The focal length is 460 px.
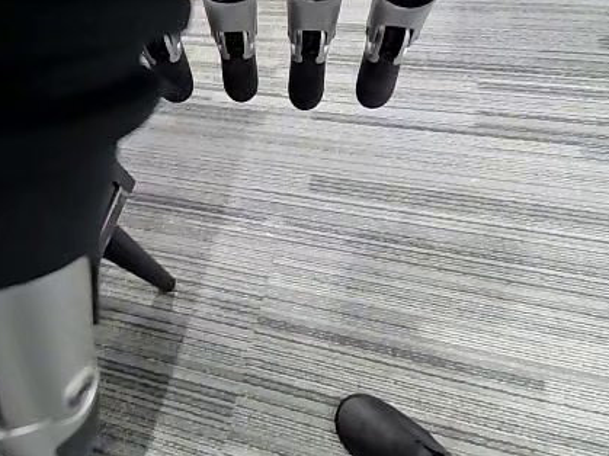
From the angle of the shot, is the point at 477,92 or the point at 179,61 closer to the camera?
the point at 179,61

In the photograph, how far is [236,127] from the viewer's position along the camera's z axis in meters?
0.724

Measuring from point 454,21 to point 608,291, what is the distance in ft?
1.550

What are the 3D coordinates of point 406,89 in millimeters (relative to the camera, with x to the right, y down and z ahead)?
(158, -217, 719)

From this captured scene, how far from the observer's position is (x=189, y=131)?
73.4cm

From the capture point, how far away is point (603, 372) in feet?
1.759

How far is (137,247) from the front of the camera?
514 mm

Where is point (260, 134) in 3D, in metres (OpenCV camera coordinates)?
(-0.069, -0.148, 0.712)

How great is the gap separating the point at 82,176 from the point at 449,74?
74.2cm

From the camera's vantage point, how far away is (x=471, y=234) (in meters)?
0.613

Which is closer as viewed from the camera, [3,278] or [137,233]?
[3,278]

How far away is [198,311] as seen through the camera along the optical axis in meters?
0.599

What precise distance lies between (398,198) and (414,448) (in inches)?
12.08

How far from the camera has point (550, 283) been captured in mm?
580

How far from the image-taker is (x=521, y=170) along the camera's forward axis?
0.647 m

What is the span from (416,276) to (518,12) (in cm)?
49.1

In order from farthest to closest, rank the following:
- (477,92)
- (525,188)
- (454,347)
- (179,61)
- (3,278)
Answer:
(477,92) > (525,188) > (454,347) > (179,61) > (3,278)

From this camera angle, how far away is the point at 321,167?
673 mm

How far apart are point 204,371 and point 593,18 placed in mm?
787

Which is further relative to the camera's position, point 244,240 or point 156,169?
point 156,169

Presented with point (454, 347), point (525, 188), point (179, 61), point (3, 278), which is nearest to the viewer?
point (3, 278)

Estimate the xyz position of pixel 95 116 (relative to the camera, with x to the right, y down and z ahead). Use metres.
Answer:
(-0.029, -0.016, 0.062)

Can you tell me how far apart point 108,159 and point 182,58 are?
0.088 meters
